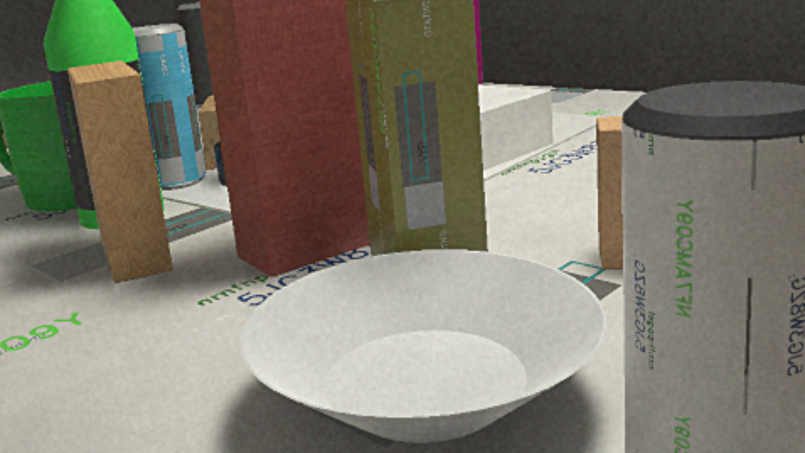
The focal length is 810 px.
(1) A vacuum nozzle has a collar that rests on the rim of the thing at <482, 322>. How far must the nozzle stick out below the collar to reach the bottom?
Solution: 2.8cm.
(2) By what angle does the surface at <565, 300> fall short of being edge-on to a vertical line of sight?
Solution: 47 deg.
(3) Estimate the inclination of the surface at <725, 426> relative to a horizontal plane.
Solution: 90 deg.
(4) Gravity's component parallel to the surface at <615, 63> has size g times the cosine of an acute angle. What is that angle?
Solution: 0 deg.
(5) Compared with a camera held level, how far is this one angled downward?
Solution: 20 deg.
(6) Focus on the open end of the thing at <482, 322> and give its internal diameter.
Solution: 14.2cm.
